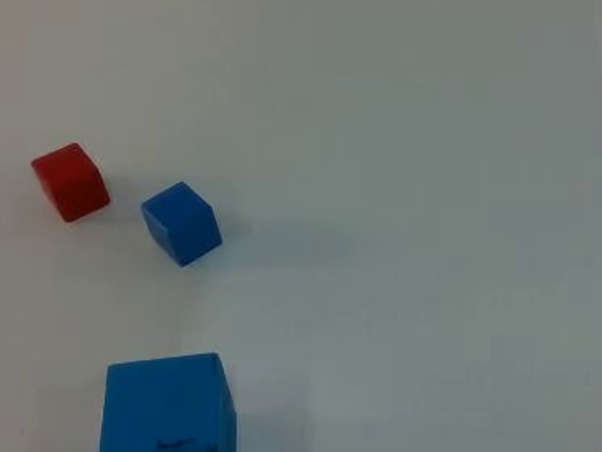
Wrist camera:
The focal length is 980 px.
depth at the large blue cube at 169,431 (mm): 409
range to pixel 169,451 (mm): 404
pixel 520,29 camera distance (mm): 671
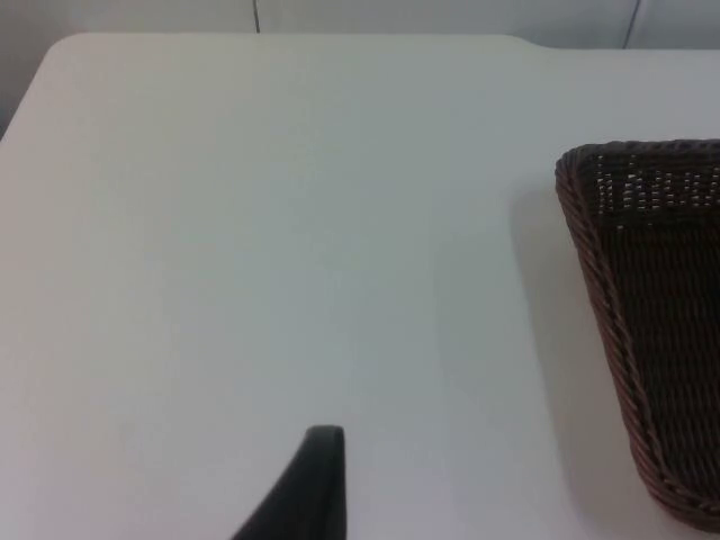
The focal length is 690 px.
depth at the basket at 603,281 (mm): 432
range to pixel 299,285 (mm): 511
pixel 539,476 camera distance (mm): 417
